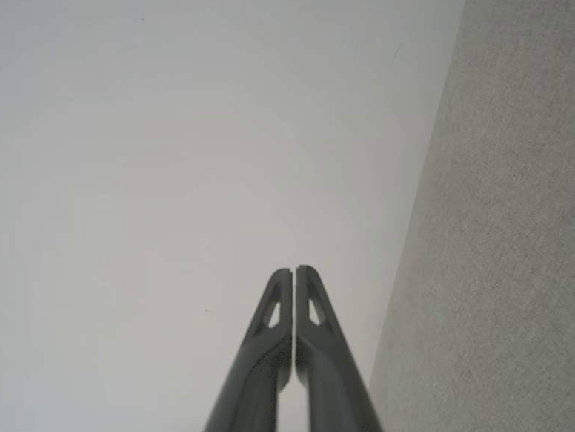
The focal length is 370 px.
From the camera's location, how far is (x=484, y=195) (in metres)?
0.27

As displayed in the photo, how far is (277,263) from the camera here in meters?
0.65

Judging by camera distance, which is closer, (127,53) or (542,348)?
(542,348)

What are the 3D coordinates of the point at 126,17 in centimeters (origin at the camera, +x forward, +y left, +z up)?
(46.3, 20.8, 25.6)

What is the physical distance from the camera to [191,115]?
1.736 feet

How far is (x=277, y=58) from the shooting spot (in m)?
0.49

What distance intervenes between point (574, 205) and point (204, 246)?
54.3cm

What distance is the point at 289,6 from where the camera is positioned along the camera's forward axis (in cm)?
46.4

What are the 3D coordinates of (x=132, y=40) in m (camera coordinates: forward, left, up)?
(0.477, 0.206, 0.232)

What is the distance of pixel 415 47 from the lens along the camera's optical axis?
490 mm

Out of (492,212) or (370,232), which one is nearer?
(492,212)

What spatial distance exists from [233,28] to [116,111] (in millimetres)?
205

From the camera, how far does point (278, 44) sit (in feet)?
1.59

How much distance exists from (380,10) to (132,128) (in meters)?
0.38

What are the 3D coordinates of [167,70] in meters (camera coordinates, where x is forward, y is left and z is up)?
(0.498, 0.165, 0.199)

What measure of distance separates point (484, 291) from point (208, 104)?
424mm

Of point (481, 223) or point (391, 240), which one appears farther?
point (391, 240)

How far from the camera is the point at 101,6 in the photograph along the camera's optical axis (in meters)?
0.46

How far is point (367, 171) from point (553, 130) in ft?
1.26

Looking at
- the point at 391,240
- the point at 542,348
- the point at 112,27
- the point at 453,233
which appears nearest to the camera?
the point at 542,348

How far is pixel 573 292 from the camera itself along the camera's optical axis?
0.586 ft

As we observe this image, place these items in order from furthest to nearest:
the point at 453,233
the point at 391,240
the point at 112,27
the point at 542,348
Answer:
the point at 391,240 → the point at 112,27 → the point at 453,233 → the point at 542,348

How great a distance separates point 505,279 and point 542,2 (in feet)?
0.56
